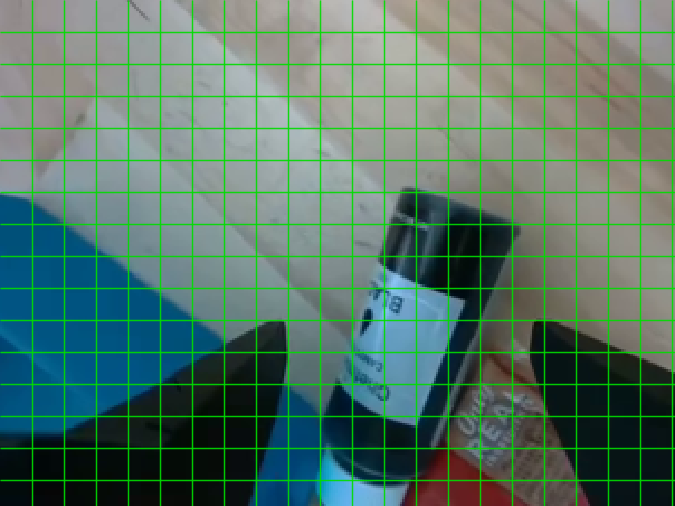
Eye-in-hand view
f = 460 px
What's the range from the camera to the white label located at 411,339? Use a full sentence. In this image, the depth of the white label located at 411,339 is roughly 11.7 centimeters.
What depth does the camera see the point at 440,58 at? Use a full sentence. Relative to the camera, the point at 440,58 sits at a depth of 14.6 centimeters.
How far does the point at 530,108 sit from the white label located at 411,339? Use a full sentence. A straight line from the white label located at 411,339 to the point at 530,108 would be 8.2 centimeters long.
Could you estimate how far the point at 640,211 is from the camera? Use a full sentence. The point at 640,211 lies at roughly 13.1 centimeters from the camera.
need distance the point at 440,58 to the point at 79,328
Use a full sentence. The straight-line distance between the point at 440,58 and the point at 79,328 is 13.7 centimeters.
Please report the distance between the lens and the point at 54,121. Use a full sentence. The point at 54,121 is at a depth of 19.1 centimeters.
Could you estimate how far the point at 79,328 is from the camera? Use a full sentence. From the viewpoint of this photo, the point at 79,328 is 13.5 centimeters away.
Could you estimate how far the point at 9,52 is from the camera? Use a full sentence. Along the camera's viewing axis, the point at 9,52 is 19.5 centimeters out.
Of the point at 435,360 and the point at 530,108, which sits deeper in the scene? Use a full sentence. Of the pair the point at 435,360 and the point at 530,108, the one farther out is the point at 530,108.
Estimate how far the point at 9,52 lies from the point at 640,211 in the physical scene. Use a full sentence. distance from the point at 640,211 to the point at 9,52 is roughly 24.4 centimeters
